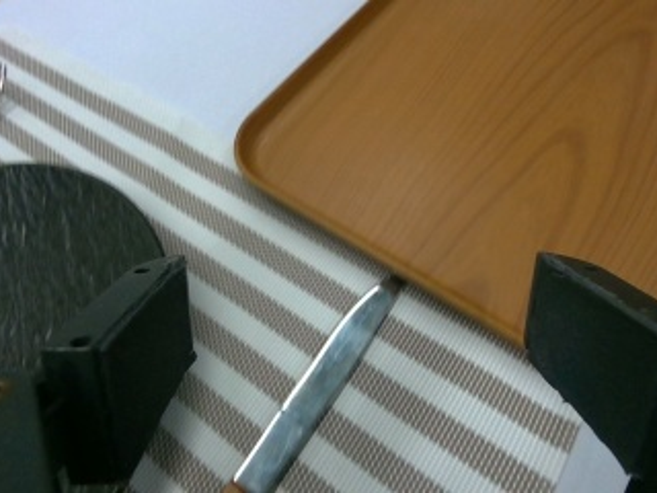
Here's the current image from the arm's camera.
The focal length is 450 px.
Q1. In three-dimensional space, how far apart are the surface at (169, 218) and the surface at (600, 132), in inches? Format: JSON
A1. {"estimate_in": 8.8}

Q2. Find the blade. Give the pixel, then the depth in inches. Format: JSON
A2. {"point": [321, 387], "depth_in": 7.1}

